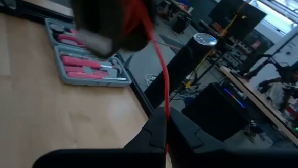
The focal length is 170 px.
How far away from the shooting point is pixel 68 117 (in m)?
0.327

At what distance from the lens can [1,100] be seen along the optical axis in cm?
27.8

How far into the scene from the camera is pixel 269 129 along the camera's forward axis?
2.024 m

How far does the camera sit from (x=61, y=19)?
54.1cm

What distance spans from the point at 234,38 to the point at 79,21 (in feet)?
8.357

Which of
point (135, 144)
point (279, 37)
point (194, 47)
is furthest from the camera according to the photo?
point (279, 37)

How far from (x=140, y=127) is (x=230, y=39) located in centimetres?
234.0

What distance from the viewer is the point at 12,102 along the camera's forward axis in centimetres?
28.5

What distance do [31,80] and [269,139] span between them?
256.9cm

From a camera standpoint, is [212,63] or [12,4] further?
[212,63]

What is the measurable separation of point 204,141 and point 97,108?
0.355m

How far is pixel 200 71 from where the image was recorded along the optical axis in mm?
2874

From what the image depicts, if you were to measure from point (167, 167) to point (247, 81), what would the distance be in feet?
8.991

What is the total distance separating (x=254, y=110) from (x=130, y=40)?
7.951ft

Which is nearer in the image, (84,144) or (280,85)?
(84,144)

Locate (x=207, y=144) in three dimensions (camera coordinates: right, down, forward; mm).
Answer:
(22, 22, 60)

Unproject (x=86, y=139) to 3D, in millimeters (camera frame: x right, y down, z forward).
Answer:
(-121, 106, 316)

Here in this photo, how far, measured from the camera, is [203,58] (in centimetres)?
93.0

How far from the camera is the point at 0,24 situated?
0.395m

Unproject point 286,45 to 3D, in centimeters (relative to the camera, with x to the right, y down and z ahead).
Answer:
(318.8, -91.0, 381.4)

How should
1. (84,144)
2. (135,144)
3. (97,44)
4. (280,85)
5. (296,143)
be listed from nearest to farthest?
(135,144) → (97,44) → (84,144) → (296,143) → (280,85)

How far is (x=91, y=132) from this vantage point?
33.4 cm

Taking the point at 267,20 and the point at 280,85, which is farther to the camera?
the point at 267,20
